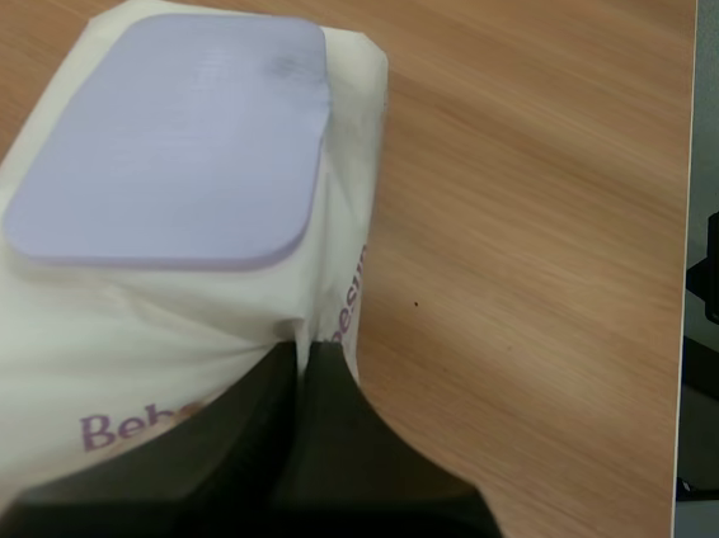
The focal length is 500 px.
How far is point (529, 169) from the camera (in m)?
0.279
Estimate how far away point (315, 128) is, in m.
0.139
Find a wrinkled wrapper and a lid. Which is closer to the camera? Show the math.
Wrinkled wrapper: pixel (36, 349), depth ≈ 10.7 cm
Lid: pixel (177, 138), depth ≈ 13.0 cm
Depths: 10.7 < 13.0
Closer: wrinkled wrapper
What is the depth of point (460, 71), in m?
0.316
